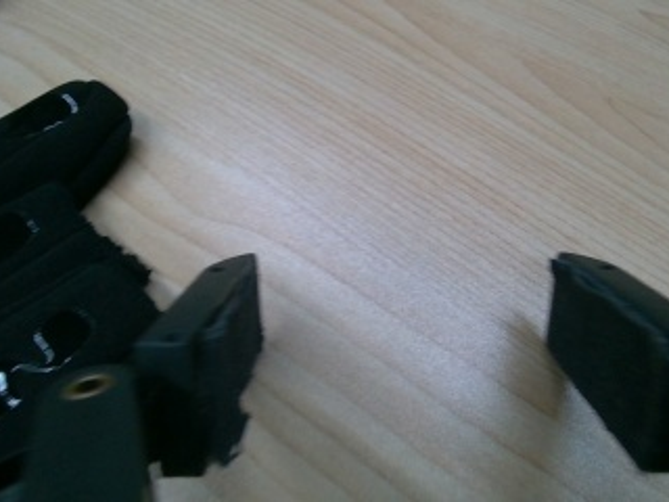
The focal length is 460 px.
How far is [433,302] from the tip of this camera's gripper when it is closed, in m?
0.010

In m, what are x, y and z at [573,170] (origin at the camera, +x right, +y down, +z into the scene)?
(0.071, -0.024, 0.130)

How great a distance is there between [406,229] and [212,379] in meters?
0.072

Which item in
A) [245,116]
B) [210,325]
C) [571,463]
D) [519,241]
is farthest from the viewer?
[245,116]

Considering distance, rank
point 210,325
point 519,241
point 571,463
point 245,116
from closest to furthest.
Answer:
1. point 210,325
2. point 571,463
3. point 519,241
4. point 245,116

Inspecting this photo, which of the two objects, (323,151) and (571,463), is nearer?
(571,463)

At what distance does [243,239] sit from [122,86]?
7.5cm

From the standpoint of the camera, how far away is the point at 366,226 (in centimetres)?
12.3

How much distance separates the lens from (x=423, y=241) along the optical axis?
0.120 meters

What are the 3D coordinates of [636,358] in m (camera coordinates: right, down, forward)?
(0.044, 0.016, 0.063)

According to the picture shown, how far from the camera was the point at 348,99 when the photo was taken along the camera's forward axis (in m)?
0.148

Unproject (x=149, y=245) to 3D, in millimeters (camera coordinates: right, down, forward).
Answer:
(-48, -1, 123)

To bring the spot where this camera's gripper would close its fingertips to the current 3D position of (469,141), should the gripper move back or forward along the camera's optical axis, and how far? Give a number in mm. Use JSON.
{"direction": "forward", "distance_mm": 26}

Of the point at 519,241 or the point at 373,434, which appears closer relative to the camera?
the point at 373,434

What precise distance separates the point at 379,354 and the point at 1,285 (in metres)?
0.085

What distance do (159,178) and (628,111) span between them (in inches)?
5.81

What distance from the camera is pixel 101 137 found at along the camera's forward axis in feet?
0.427

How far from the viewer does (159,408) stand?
6.4cm

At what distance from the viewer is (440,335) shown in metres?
0.107

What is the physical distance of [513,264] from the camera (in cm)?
11.6

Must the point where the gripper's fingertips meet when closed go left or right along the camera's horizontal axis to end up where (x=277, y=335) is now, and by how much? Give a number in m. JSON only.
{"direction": "left", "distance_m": 0.030}

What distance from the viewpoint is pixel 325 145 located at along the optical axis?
13.8 cm

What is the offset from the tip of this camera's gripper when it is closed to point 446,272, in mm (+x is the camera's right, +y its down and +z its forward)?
(12, -1, 4)

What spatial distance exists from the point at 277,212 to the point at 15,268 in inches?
2.42

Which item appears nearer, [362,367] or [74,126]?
[362,367]

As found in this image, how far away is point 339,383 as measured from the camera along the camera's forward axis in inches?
4.04

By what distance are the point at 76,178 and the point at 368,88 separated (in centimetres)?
9.0
